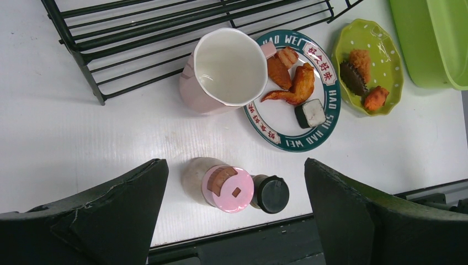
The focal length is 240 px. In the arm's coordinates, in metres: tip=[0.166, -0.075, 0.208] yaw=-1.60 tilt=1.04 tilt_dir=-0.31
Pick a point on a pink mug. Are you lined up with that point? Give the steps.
Pink mug: pixel (212, 82)
Spot straight below the gripper: (176, 160)
Error right in the image ≈ 0.044 m
Error up in the image ≈ 0.110 m
Image right, in the arm's axes = (cos(yaw), sin(yaw)) = (cos(-1.60), sin(-1.60)) = (-0.029, -1.000)
Image up, in the arm's axes = (-sin(yaw), cos(yaw)) = (1.000, -0.029)
Move = error right × image right + error up × image up = 0.044 × (-0.029, -1.000) + 0.110 × (1.000, -0.029) = (0.109, -0.047) m
Target = tip + move = (0.166, -0.075) + (0.109, -0.047) = (0.275, -0.122) m
Distance to move = √(0.109² + (-0.047)²) = 0.119 m
Lined up (within 0.02 m)? 0.119 ≥ 0.02, so no
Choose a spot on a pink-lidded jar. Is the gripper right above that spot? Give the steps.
Pink-lidded jar: pixel (217, 182)
Spot straight below the gripper: (176, 160)
Error right in the image ≈ 0.022 m
Error up in the image ≈ -0.020 m
Image right, in the arm's axes = (cos(yaw), sin(yaw)) = (cos(-1.60), sin(-1.60)) = (-0.029, -1.000)
Image up, in the arm's axes = (-sin(yaw), cos(yaw)) = (1.000, -0.029)
Move = error right × image right + error up × image up = 0.022 × (-0.029, -1.000) + (-0.020) × (1.000, -0.029) = (-0.021, -0.021) m
Target = tip + move = (0.166, -0.075) + (-0.021, -0.021) = (0.145, -0.096) m
Distance to move = √((-0.021)² + (-0.021)²) = 0.030 m
Lined up (within 0.02 m)? 0.030 ≥ 0.02, so no
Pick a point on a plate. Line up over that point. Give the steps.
Plate: pixel (270, 114)
Spot straight below the gripper: (176, 160)
Error right in the image ≈ 0.145 m
Error up in the image ≈ 0.073 m
Image right, in the arm's axes = (cos(yaw), sin(yaw)) = (cos(-1.60), sin(-1.60)) = (-0.029, -1.000)
Image up, in the arm's axes = (-sin(yaw), cos(yaw)) = (1.000, -0.029)
Move = error right × image right + error up × image up = 0.145 × (-0.029, -1.000) + 0.073 × (1.000, -0.029) = (0.069, -0.147) m
Target = tip + move = (0.166, -0.075) + (0.069, -0.147) = (0.235, -0.222) m
Distance to move = √(0.069² + (-0.147)²) = 0.162 m
Lined up before the move (within 0.02 m)? 0.162 ≥ 0.02, so no
